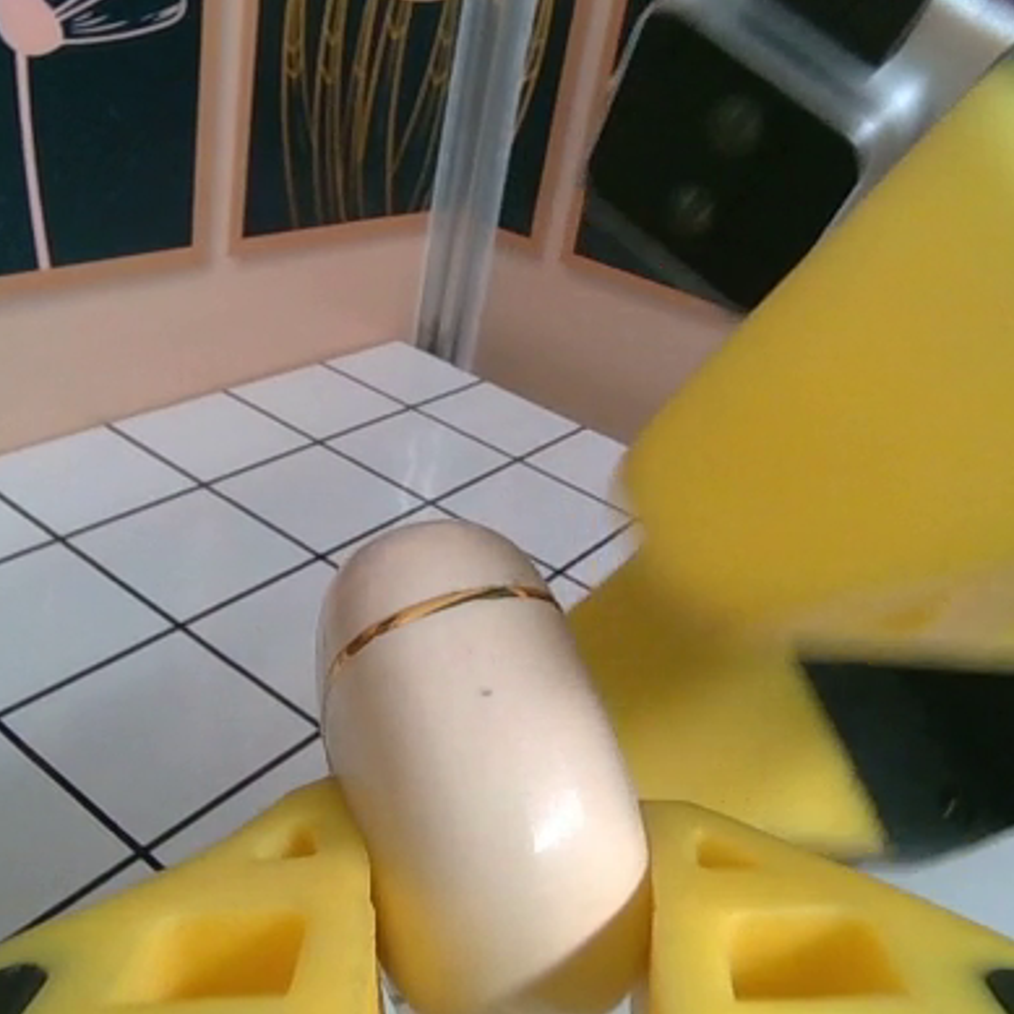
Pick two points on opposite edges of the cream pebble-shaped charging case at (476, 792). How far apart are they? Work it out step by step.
Physical size ≈ 2.0 cm
Edge pixels: (359, 825), (620, 753)
Apparent size = √((620 − 359)² + (825 − 753)²) = 271 px
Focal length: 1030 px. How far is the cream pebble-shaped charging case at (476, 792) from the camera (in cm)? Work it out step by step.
Depth = focal length × physical size ÷ apparent size = 1030 × 2.0 ÷ 271 = 7.6 cm
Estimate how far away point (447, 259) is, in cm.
89.4
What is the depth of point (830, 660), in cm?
15.2
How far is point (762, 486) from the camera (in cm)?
6.9
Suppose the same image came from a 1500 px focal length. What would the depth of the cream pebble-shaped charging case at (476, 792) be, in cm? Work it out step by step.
Depth = focal length × physical size ÷ apparent size = 1500 × 2.0 ÷ 271 = 11.1 cm
